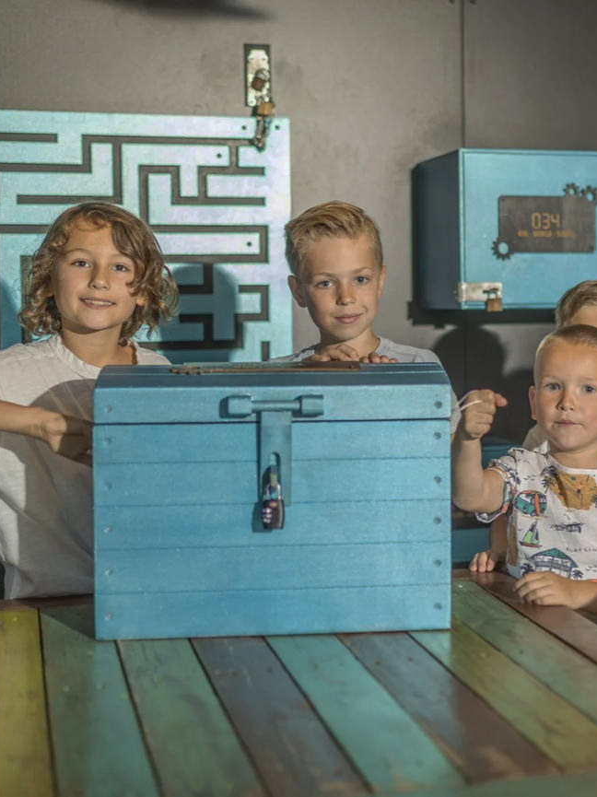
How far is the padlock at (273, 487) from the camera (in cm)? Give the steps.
Endpoints: (271, 454), (274, 530)
Physical size ≈ 11.2 cm
Apparent size = √((274 - 271)² + (530 - 454)²) = 76 px
Focal length ≈ 1160 px
Distance from the camera = focal length · physical size / apparent size = 1160 · 11.2 / 76 = 170.9 cm
